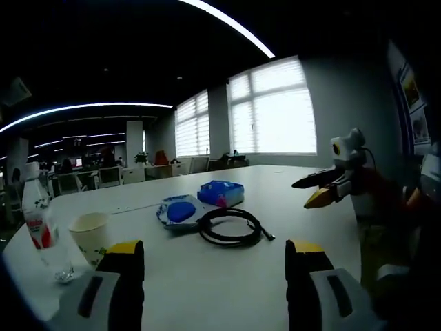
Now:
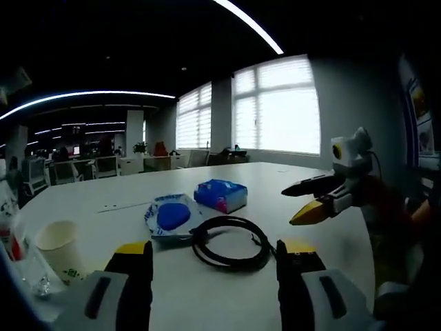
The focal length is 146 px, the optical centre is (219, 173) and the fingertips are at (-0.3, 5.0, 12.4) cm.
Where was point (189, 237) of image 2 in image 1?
[196, 225]
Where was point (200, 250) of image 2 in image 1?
[206, 234]
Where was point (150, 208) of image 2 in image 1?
[160, 207]
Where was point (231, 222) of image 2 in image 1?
[230, 213]
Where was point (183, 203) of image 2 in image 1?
[189, 201]
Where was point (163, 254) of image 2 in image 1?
[174, 240]
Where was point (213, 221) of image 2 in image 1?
[214, 212]
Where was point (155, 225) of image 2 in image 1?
[166, 219]
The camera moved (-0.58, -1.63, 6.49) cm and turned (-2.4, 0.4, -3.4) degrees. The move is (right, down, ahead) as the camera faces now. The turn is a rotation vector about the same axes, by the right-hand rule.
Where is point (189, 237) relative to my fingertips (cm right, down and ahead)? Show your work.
Match in image 1: (196, 225)
Lens distortion: too large to triangulate
Estimated depth ~ 24.2 cm
Right of the camera ~ -5.4 cm
Down from the camera ~ 11.5 cm
Offset = (right, down, depth) - fingertips = (-5.4, 11.5, 24.2) - (-0.3, 5.0, 12.4) = (-5.1, 6.5, 11.8) cm
Between the fingers? no
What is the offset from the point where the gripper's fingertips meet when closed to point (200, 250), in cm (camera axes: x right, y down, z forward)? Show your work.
Match in image 1: (206, 234)
Lens distortion: too large to triangulate
Estimated depth ~ 21.0 cm
Right of the camera ~ -3.0 cm
Down from the camera ~ 12.4 cm
Offset = (right, down, depth) - fingertips = (-3.0, 12.4, 21.0) - (-0.3, 5.0, 12.4) = (-2.7, 7.4, 8.6) cm
Between the fingers? no
